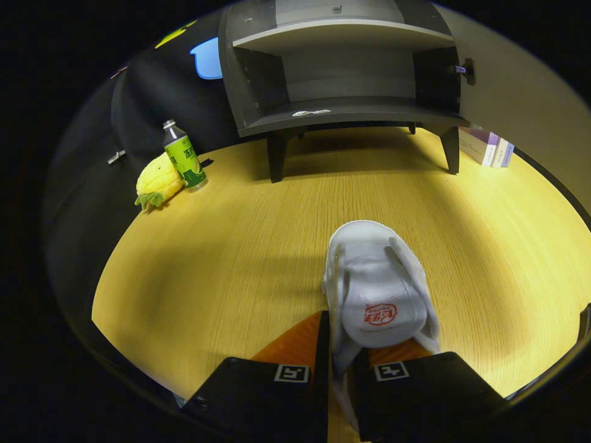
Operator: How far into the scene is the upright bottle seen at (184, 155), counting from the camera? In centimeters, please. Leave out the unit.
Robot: 36.1
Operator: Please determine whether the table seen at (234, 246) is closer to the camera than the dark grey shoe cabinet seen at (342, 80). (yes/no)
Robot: Yes.
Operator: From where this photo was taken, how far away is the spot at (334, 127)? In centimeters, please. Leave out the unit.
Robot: 53.5
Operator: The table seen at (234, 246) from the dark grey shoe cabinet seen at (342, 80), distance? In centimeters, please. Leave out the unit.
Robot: 52.0
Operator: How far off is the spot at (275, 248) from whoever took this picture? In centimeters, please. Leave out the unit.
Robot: 23.6
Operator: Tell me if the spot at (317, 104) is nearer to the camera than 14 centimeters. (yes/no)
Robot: No.
